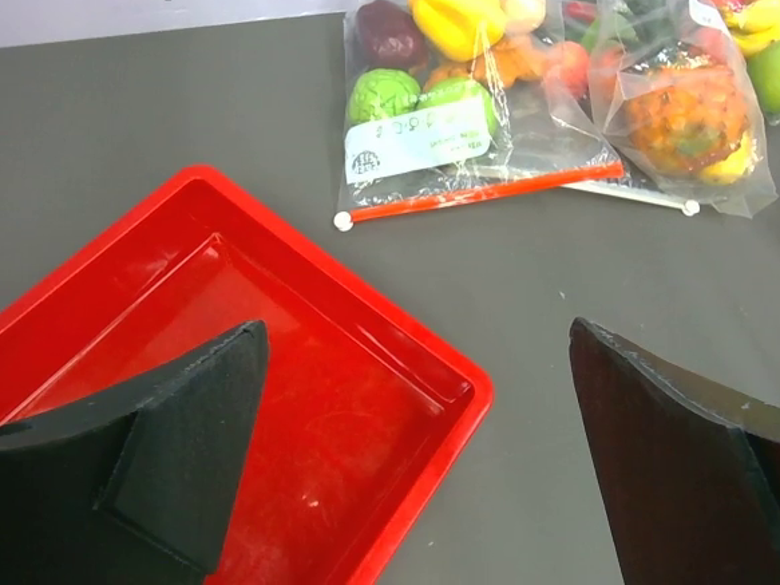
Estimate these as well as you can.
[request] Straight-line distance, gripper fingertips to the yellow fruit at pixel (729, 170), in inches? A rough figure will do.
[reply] Something like 17 inches.
